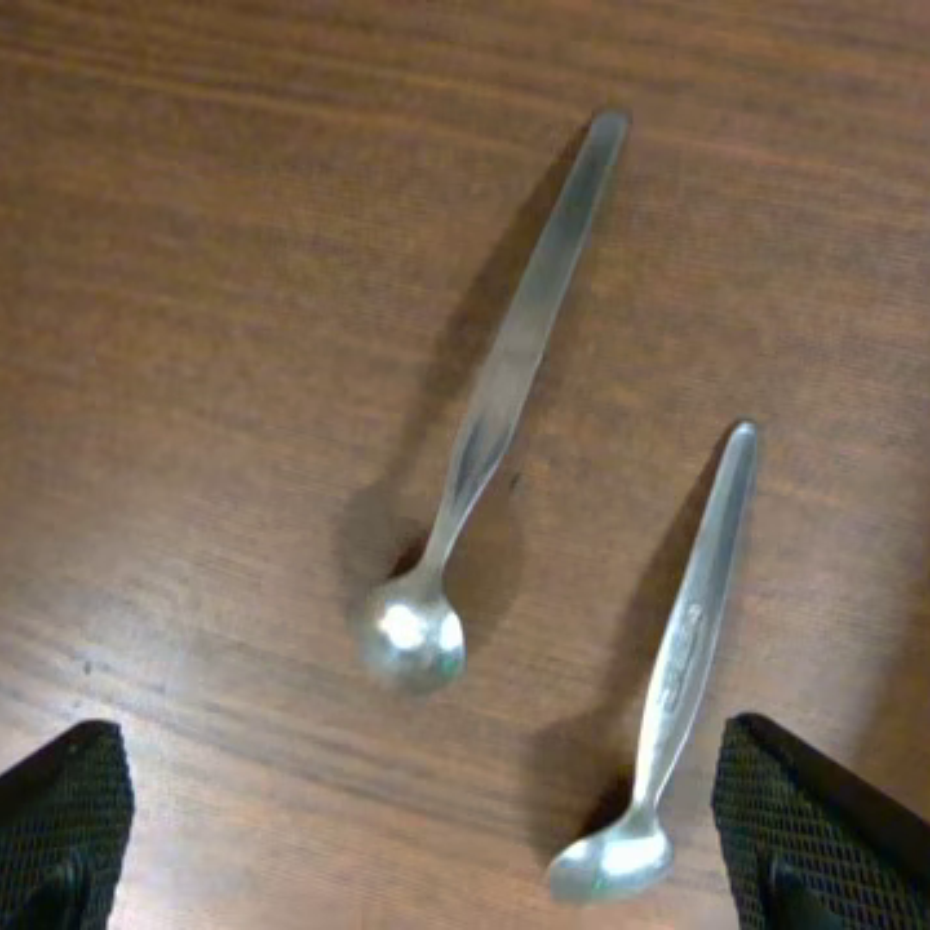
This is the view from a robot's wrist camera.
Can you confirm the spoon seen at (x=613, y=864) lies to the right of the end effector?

yes

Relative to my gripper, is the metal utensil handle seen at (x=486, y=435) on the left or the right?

right

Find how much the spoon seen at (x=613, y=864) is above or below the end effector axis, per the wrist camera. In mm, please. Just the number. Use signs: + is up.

-103

